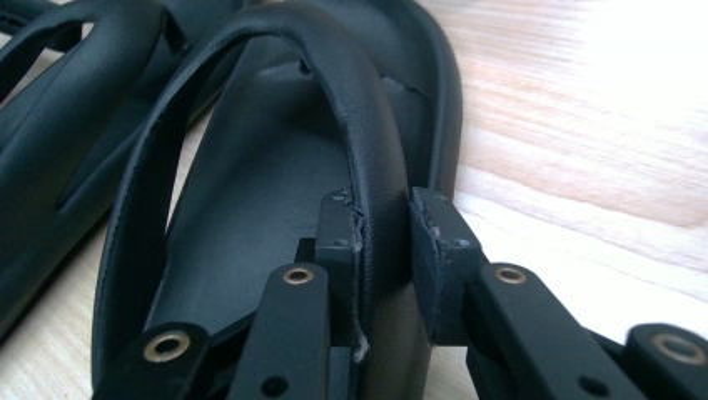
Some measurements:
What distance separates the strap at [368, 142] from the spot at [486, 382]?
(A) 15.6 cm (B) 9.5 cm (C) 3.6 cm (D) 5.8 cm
D
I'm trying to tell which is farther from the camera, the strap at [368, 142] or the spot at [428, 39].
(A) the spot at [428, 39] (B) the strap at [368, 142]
A
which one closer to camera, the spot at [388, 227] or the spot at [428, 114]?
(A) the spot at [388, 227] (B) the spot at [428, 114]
A
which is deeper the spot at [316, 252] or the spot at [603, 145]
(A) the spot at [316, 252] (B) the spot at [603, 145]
B
